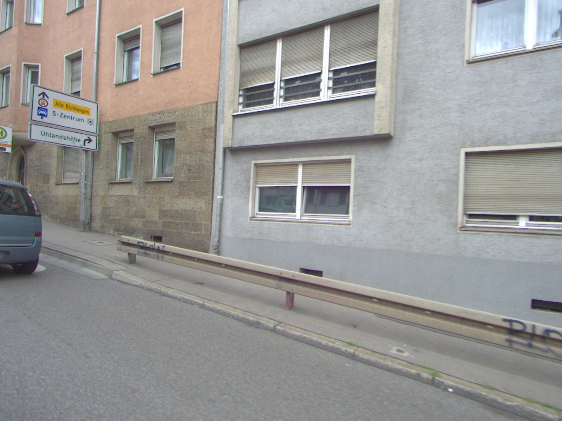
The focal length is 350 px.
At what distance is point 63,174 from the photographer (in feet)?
44.4

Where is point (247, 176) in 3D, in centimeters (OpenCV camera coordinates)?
(-79, -77, 823)

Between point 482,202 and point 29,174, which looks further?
point 29,174

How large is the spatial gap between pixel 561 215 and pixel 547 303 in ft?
4.39

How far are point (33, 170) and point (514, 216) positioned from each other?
644 inches

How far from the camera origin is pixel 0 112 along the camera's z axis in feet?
49.4

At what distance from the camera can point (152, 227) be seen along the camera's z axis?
10.1 m

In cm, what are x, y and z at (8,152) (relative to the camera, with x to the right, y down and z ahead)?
(-984, -203, 1324)

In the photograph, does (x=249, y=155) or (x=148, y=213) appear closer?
(x=249, y=155)

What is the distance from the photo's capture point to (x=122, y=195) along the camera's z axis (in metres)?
11.0

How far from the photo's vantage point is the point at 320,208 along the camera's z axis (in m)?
7.25

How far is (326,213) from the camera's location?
23.7ft

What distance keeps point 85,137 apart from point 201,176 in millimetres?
4900

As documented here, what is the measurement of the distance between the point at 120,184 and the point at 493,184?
1007 cm

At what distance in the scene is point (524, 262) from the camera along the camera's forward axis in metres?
5.05

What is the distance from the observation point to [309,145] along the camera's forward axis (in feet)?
24.0

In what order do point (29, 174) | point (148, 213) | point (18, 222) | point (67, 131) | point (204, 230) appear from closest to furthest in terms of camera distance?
point (18, 222)
point (204, 230)
point (148, 213)
point (67, 131)
point (29, 174)

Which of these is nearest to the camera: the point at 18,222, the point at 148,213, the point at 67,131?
the point at 18,222

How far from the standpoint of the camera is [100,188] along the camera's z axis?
11.7 metres

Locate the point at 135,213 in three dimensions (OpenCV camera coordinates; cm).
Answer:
(-429, 8, 1054)

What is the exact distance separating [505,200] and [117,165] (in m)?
10.9

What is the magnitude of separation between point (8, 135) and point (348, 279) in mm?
14045
